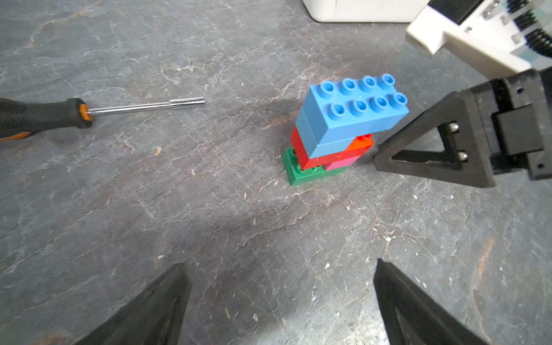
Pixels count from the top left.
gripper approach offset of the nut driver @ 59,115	95 mm.
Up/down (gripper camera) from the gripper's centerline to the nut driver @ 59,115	Up.
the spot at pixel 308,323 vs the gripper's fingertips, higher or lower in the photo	Lower.
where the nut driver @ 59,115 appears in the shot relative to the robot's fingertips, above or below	Above.
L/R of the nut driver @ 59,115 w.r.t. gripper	Left.
